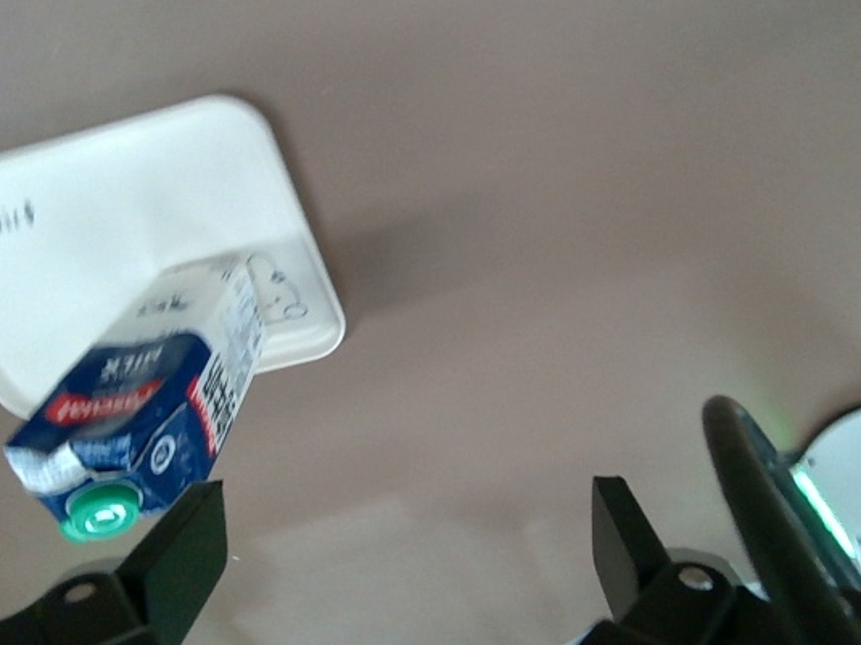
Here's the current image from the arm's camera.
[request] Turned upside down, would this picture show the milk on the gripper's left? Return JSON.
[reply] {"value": "no"}
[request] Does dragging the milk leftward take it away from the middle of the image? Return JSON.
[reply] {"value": "yes"}
